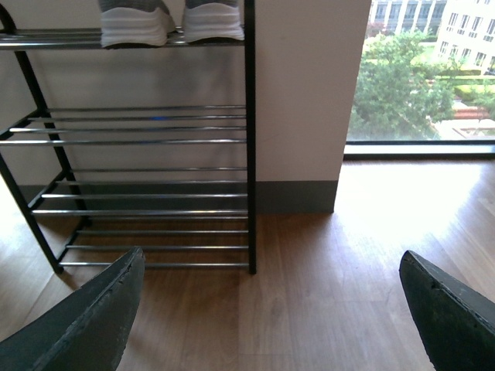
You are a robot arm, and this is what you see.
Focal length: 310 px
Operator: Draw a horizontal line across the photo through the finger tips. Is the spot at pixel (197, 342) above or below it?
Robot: In the photo, the spot at pixel (197, 342) is below the finger tips.
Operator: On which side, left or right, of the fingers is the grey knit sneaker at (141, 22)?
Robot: It's left for the grey knit sneaker at (141, 22).
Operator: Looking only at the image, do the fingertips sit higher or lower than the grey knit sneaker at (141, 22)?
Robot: In the image, the fingertips appear lower than the grey knit sneaker at (141, 22).
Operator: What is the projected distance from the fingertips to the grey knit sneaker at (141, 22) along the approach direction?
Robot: About 15.9 in along the axis.
